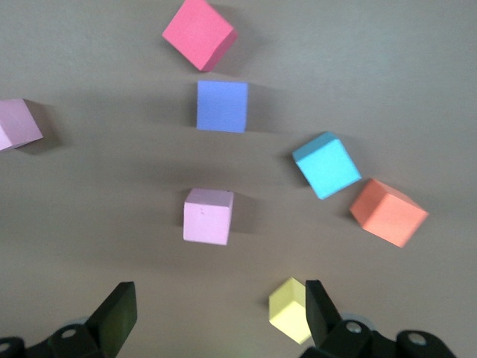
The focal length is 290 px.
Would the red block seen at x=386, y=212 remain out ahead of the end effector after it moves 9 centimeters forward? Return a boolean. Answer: true
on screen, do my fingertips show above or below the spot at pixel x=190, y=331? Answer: above
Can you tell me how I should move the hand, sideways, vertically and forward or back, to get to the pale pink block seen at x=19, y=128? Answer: left by 30.3 centimeters, up by 10.4 centimeters, forward by 26.2 centimeters
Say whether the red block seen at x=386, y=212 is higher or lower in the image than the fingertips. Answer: higher
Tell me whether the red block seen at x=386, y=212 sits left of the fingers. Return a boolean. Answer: false
